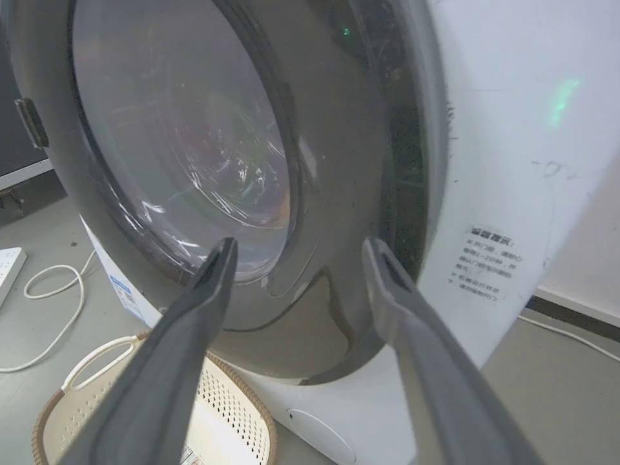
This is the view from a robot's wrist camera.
Where along the depth axis is the surface at (347, 367), counting from the camera (centimeters)? Roughly is fine. Tell me briefly.
The camera is separated from the surface at (347, 367) by 24 centimeters.

Where along the depth axis is the surface at (553, 217), counting from the camera (centimeters)? Roughly is fine. Tell me briefly.
The camera is separated from the surface at (553, 217) by 16 centimeters.

Where along the depth axis is the surface at (385, 70), counting from the camera (centimeters)? Roughly is fine. Tell me briefly.
The camera is separated from the surface at (385, 70) by 13 centimeters.

Where along the depth axis is the surface at (302, 116), counting from the camera (centimeters)? Roughly is fine. Tell me briefly.
The camera is separated from the surface at (302, 116) by 17 centimeters.

Where along the depth axis is the surface at (441, 247), counting from the camera (centimeters)? Roughly is fine. Tell me briefly.
The camera is separated from the surface at (441, 247) by 20 centimeters.

